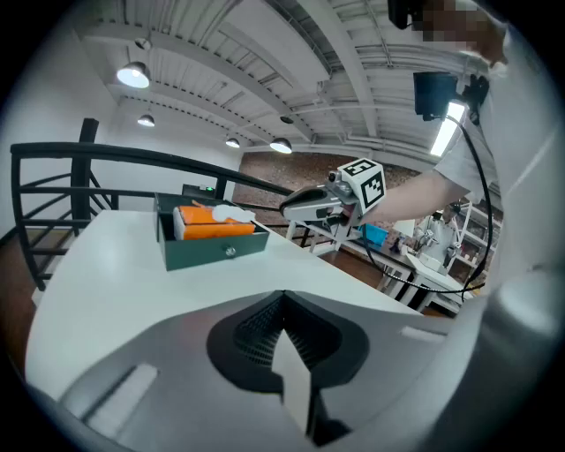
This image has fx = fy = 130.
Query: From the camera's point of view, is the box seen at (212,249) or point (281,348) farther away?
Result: box seen at (212,249)
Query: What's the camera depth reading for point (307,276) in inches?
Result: 12.1
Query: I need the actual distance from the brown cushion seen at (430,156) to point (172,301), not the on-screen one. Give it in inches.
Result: not in view
